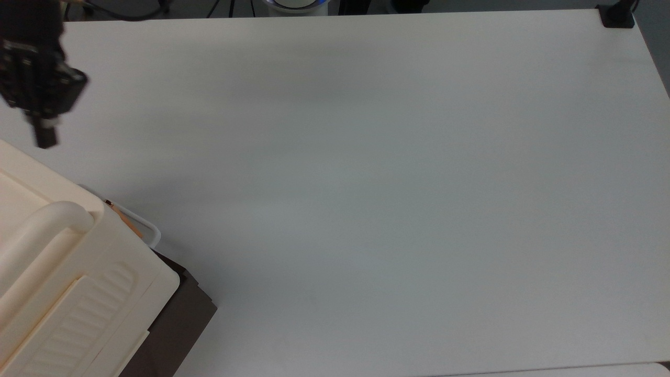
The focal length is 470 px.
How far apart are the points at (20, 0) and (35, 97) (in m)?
0.10
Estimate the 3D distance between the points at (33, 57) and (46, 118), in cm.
7.0
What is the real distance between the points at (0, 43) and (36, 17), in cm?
6.7
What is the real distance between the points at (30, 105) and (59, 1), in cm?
12.0
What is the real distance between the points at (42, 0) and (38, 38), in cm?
3.9
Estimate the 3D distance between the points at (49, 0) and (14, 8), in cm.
3.5
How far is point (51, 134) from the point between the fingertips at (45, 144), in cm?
2.1
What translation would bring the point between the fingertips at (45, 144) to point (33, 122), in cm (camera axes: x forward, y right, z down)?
-2.1, 0.0, -2.2
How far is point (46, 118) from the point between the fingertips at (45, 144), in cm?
3.9
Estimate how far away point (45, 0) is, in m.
0.47
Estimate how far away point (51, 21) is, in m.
0.48
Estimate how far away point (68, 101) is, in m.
0.53
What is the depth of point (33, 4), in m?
0.46
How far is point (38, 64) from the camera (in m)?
0.49
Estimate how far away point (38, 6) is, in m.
0.47
